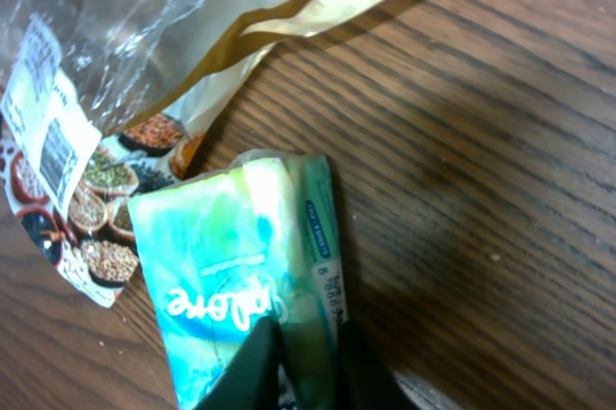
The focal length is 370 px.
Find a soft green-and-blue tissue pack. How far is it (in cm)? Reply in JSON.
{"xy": [237, 228], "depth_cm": 8.7}
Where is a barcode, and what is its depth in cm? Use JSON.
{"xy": [59, 160], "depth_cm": 10.4}
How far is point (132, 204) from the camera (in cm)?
9.5
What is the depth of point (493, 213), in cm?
9.0
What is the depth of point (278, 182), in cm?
8.3
